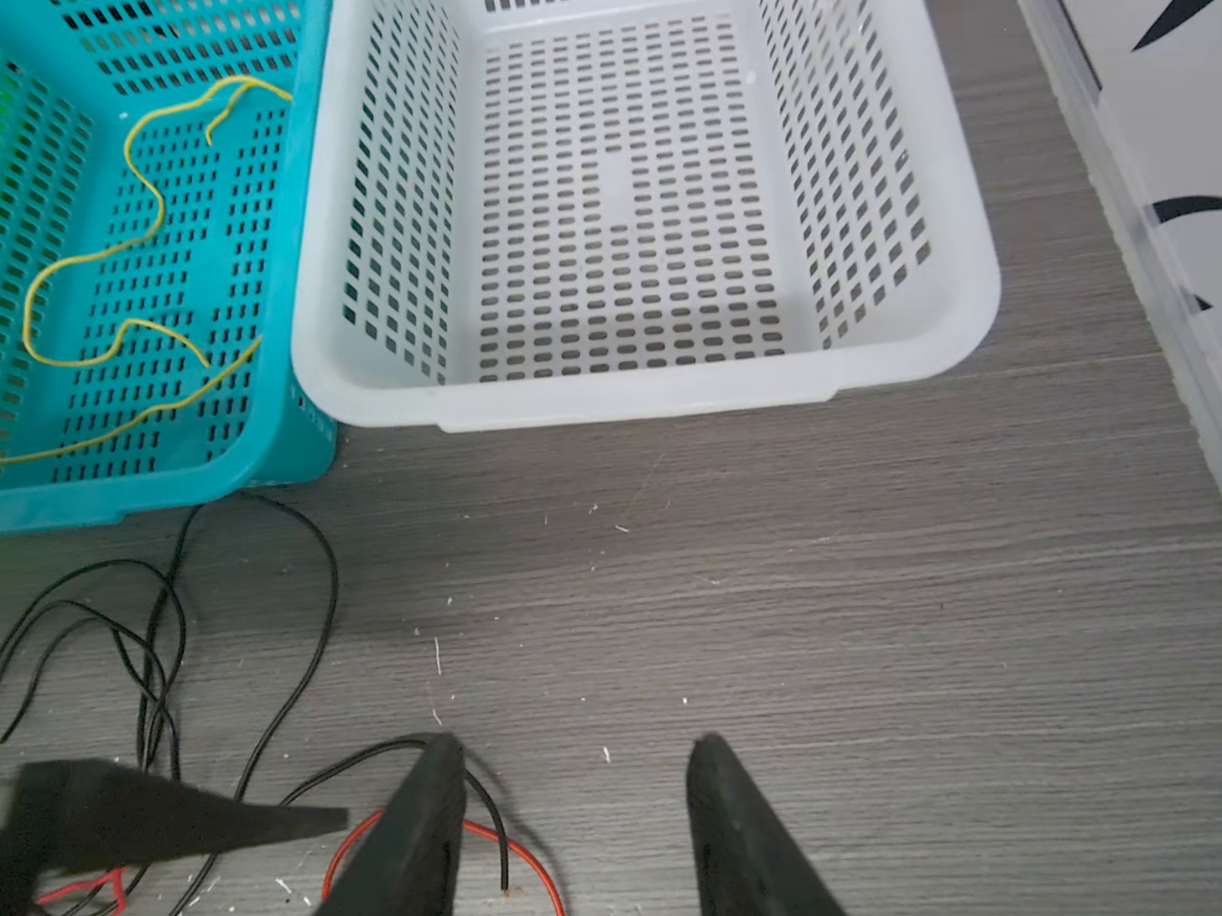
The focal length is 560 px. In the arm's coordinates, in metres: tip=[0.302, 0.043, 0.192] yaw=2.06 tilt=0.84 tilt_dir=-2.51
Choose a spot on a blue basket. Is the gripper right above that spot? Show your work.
Blue basket: at (72, 515)
Going straight down, the gripper lands at: (649, 703)
Gap right in the picture: about -0.206 m
Gap up in the picture: about 0.061 m
Picture right, in the arm's axes = (cos(yaw), sin(yaw)) = (cos(2.06), sin(2.06)) = (-0.470, 0.883)
Picture up, in the arm's axes = (-sin(yaw), cos(yaw)) = (-0.883, -0.470)
Move = gap right * picture right + gap up * picture up = -0.206 * (-0.470, 0.883) + 0.061 * (-0.883, -0.470) = (0.043, -0.211) m
Goal = tip + move = (0.302, 0.043) + (0.043, -0.211) = (0.345, -0.168) m
Length of the move = sqrt(0.043^2 + (-0.211)^2) = 0.215 m
Lined up (within 0.02 m)? 0.215 >= 0.02, so no
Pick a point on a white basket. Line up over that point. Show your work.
White basket: at (638, 406)
Going straight down, the gripper lands at: (649, 703)
Gap right in the picture: about 0.005 m
Gap up in the picture: about 0.094 m
Picture right, in the arm's axes = (cos(yaw), sin(yaw)) = (cos(2.06), sin(2.06)) = (-0.470, 0.883)
Picture up, in the arm's axes = (-sin(yaw), cos(yaw)) = (-0.883, -0.470)
Move = gap right * picture right + gap up * picture up = 0.005 * (-0.470, 0.883) + 0.094 * (-0.883, -0.470) = (-0.085, -0.040) m
Goal = tip + move = (0.302, 0.043) + (-0.085, -0.040) = (0.217, 0.003) m
Length of the move = sqrt((-0.085)^2 + (-0.040)^2) = 0.094 m
Lined up before the move (within 0.02 m)? 0.094 >= 0.02, so no
